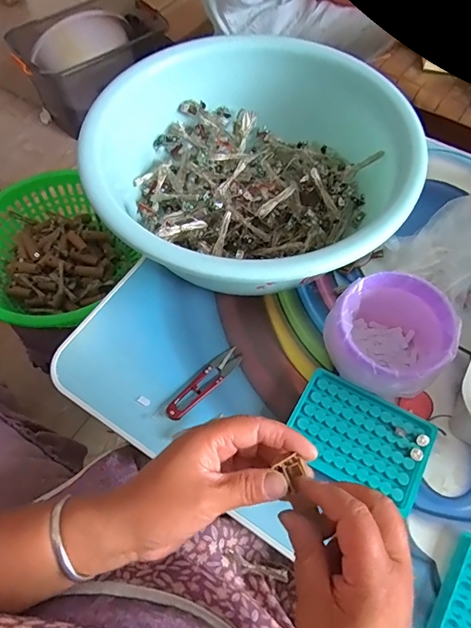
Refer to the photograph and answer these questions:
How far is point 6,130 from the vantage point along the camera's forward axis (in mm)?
1371

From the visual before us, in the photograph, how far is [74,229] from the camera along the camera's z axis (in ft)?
2.649

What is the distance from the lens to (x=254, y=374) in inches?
18.54

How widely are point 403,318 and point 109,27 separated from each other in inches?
50.06

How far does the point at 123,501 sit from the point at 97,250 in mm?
616

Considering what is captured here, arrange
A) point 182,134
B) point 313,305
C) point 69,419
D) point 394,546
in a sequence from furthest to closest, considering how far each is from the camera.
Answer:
point 69,419, point 182,134, point 313,305, point 394,546

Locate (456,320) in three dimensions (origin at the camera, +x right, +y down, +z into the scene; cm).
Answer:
(20.5, 0.6, 39.8)

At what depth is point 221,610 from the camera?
320 mm

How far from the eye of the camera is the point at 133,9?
1.302m

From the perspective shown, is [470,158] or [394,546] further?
[470,158]

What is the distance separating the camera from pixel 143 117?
54.2 cm

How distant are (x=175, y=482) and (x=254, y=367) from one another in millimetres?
214

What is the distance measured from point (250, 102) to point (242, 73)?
0.127ft

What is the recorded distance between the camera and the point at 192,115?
22.91 inches

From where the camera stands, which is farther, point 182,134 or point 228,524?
point 182,134

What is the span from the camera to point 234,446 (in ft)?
0.976

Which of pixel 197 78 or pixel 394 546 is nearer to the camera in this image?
pixel 394 546

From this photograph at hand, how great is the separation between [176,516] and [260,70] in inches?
20.98

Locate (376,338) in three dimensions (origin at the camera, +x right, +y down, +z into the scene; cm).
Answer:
(15.8, 2.8, 48.1)

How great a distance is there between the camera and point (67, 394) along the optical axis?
1.533 feet

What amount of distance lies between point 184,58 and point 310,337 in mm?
379

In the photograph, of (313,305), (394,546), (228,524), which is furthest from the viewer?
(313,305)

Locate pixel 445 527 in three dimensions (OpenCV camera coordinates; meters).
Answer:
(0.196, 0.200, 0.401)
